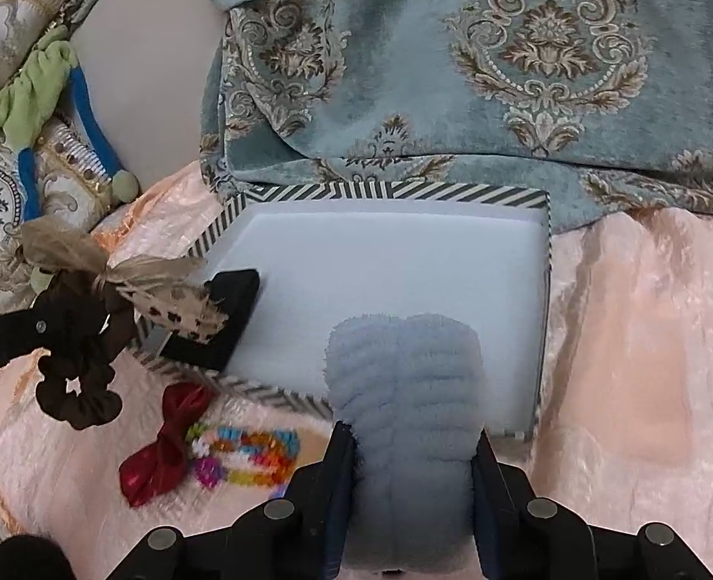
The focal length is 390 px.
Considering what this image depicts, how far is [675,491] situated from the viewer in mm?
145

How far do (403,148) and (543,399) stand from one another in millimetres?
316

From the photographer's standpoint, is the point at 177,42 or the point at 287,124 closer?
the point at 287,124

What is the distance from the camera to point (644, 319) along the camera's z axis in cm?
23.3

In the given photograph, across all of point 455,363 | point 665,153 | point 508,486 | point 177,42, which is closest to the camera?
point 508,486

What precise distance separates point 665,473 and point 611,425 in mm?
47

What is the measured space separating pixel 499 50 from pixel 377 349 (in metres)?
0.375

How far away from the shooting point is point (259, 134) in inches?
19.63

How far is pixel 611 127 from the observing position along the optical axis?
31.4cm

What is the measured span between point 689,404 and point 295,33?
0.565 metres

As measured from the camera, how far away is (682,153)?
280 millimetres

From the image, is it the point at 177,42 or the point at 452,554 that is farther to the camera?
the point at 177,42

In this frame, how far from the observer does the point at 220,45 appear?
1.501ft

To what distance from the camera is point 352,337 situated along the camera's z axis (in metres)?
0.120

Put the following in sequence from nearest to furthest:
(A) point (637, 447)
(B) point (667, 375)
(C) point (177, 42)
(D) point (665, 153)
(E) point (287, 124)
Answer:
(A) point (637, 447), (B) point (667, 375), (D) point (665, 153), (E) point (287, 124), (C) point (177, 42)

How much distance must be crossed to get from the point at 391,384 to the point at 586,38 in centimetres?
39.8

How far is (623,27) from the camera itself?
260 mm

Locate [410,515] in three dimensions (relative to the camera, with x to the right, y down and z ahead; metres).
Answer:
(0.012, 0.056, 0.086)

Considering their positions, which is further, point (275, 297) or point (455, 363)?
point (275, 297)

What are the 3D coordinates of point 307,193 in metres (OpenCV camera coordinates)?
(-0.053, -0.103, 0.410)

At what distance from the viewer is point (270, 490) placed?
21.8 cm

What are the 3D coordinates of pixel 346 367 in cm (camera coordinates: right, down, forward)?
(-0.3, 2.3, 11.5)

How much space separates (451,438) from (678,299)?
0.864 feet
